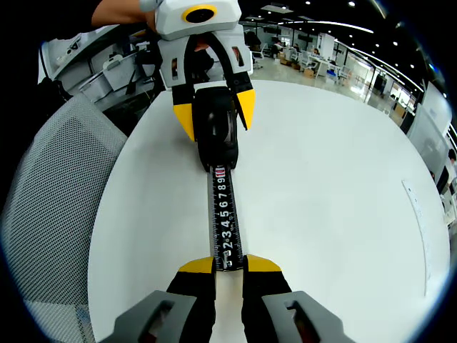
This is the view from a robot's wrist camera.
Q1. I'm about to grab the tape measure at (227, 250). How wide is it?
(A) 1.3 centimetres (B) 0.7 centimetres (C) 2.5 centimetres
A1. (C) 2.5 centimetres

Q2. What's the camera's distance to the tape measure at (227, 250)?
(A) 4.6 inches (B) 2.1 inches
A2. (A) 4.6 inches

